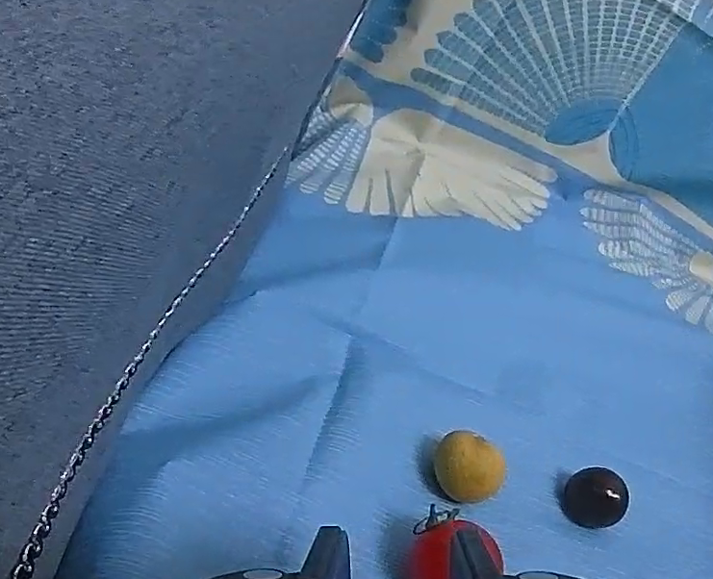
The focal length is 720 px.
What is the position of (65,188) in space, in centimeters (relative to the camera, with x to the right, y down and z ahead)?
(-5.3, -1.9, 12.4)

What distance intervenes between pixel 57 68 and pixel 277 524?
0.509 ft

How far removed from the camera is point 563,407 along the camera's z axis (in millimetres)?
320

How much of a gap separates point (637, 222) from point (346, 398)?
1.031ft

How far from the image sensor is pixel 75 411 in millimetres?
160

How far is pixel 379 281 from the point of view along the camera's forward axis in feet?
1.109

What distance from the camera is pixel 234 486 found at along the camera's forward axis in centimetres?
22.4

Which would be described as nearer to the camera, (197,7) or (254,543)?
(197,7)

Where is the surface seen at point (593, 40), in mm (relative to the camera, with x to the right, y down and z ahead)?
(157, -172, 448)

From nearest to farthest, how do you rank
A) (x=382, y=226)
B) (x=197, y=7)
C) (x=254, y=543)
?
(x=197, y=7), (x=254, y=543), (x=382, y=226)

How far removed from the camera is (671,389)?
362 millimetres

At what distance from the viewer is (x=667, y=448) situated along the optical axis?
0.328 m

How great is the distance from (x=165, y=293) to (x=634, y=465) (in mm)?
225

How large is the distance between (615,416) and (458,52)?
26.3 centimetres

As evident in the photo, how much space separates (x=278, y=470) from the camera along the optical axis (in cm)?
23.6

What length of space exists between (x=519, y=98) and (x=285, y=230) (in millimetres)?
211

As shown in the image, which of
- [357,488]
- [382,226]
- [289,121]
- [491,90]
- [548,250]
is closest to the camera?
[357,488]

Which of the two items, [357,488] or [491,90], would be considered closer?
[357,488]

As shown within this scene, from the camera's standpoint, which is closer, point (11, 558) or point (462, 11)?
point (11, 558)

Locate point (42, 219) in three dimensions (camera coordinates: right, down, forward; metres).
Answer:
(-0.055, -0.013, 0.117)

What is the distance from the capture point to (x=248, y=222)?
0.312 metres

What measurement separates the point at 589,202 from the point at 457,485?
30.8 centimetres

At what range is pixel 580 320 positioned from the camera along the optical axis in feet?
1.228
